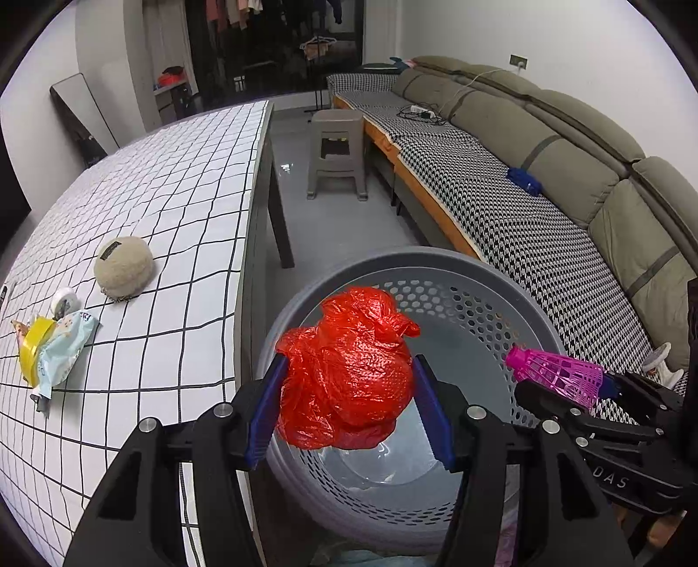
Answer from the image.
- At which pixel can you see a beige fuzzy pouch, and how far away, in cm?
- (124, 266), 17.4 centimetres
- I need to know which is nearer the camera, the spot at (573, 221) or the spot at (358, 194).
- The spot at (573, 221)
- From where the camera is, is the grid-cloth table seen at (144, 209) the more distant one compared to the spot at (273, 367)?
- Yes
- What's the depth to the spot at (572, 334)?
- 47.4 centimetres
- So how far away from us is the crumpled red plastic bag in this picture?
- 10.5 centimetres
